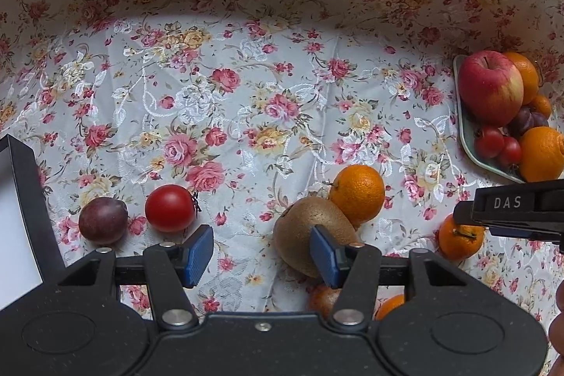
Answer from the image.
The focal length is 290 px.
Want the dark plum located at column 102, row 220 farther from the image centre? Push it from which side, left or right? -> right
Suppose this picture is shown in a mirrored, selfie-style preview. Does the orange mandarin located at column 358, row 194 appear on the left or right side of the red tomato located at column 170, row 208? -> left
As a shutter curtain closes across the frame starting from the left, which is hidden last, the orange mandarin located at column 358, row 194 or the dark plum located at column 102, row 220? -> the orange mandarin
Scanning sideways across the image, starting from which edge, left or right, would the red tomato located at column 170, row 208 turn up sooner? -> left
